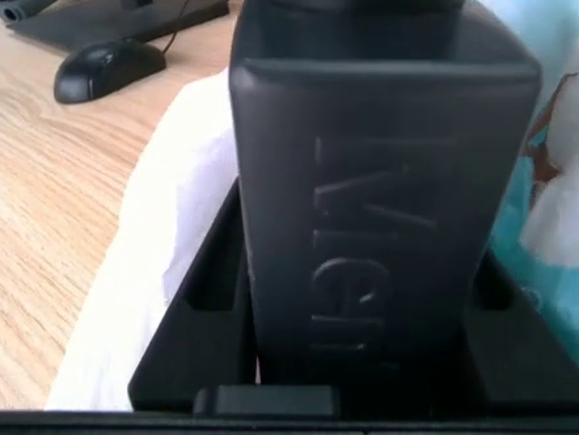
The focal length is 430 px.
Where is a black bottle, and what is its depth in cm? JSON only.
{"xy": [385, 79], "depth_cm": 4.7}
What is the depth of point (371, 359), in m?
0.08
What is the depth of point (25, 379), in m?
0.14
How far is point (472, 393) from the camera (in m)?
0.07
